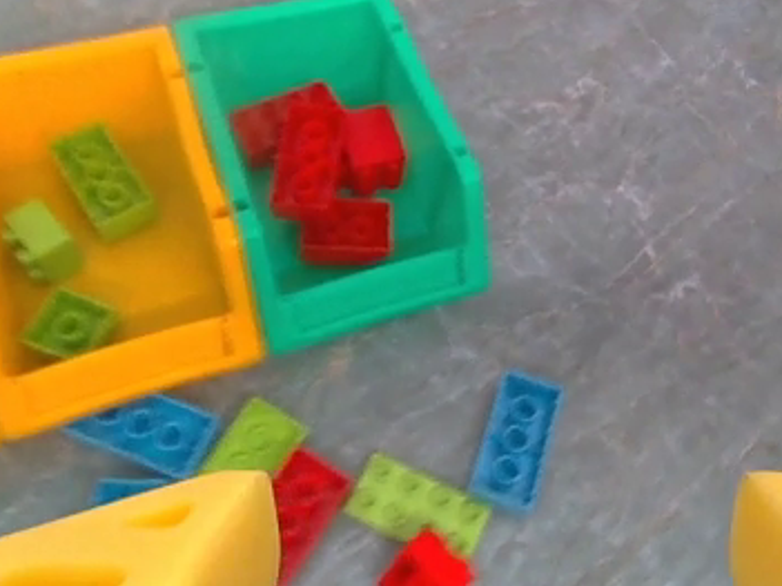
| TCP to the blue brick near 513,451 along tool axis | 26 cm |
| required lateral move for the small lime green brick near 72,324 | left |
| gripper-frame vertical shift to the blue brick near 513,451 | down 23 cm |
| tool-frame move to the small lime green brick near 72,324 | left 21 cm / down 18 cm / forward 28 cm |
